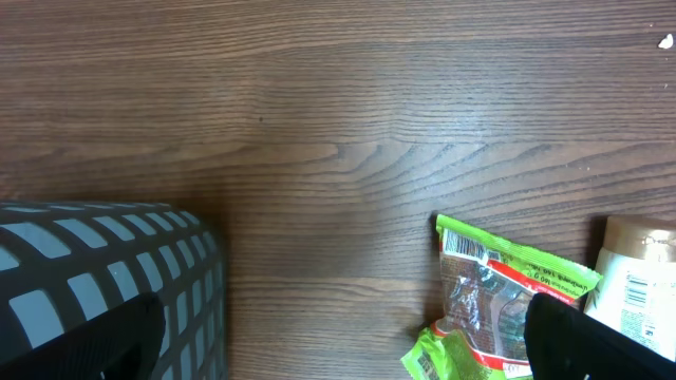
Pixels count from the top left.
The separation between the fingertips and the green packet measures 9 inches.
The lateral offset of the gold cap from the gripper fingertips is 9 inches to the right.
